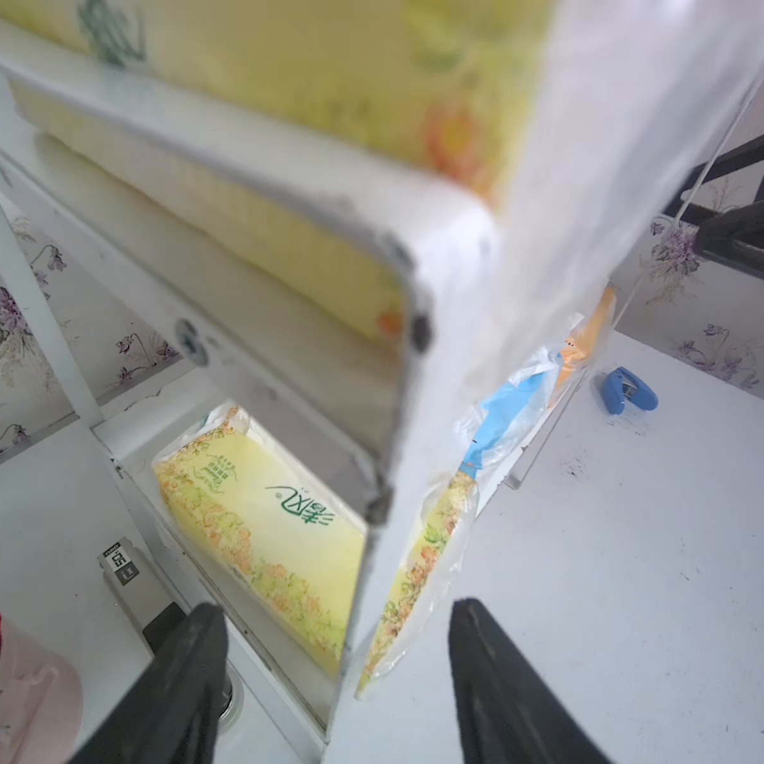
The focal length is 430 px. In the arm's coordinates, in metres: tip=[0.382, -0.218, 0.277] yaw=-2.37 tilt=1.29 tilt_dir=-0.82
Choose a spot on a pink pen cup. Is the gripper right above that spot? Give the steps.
Pink pen cup: at (34, 694)
Spot straight below the gripper: (326, 724)
Offset right in the picture ≈ -0.156 m
Offset up in the picture ≈ 0.023 m
Picture right, in the arm's axes = (cos(yaw), sin(yaw)) = (cos(-2.37), sin(-2.37)) = (-0.717, -0.697)
Picture up, in the arm's axes = (-sin(yaw), cos(yaw)) = (0.697, -0.717)
Move = offset right * picture right + offset up * picture up = -0.156 * (-0.717, -0.697) + 0.023 * (0.697, -0.717) = (0.128, 0.092) m
Goal = tip + move = (0.382, -0.218) + (0.128, 0.092) = (0.510, -0.126) m
Length of the move = sqrt(0.128^2 + 0.092^2) = 0.158 m
Lined up (within 0.02 m)? 0.158 >= 0.02, so no
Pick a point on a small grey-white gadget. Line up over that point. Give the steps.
Small grey-white gadget: at (135, 582)
Spot straight below the gripper: (326, 724)
Offset right in the picture ≈ -0.139 m
Offset up in the picture ≈ 0.097 m
Picture right, in the arm's axes = (cos(yaw), sin(yaw)) = (cos(-2.37), sin(-2.37)) = (-0.717, -0.697)
Picture up, in the arm's axes = (-sin(yaw), cos(yaw)) = (0.697, -0.717)
Move = offset right * picture right + offset up * picture up = -0.139 * (-0.717, -0.697) + 0.097 * (0.697, -0.717) = (0.167, 0.027) m
Goal = tip + move = (0.382, -0.218) + (0.167, 0.027) = (0.549, -0.191) m
Length of the move = sqrt(0.167^2 + 0.027^2) = 0.169 m
Lined up before moving (within 0.02 m)? 0.169 >= 0.02, so no
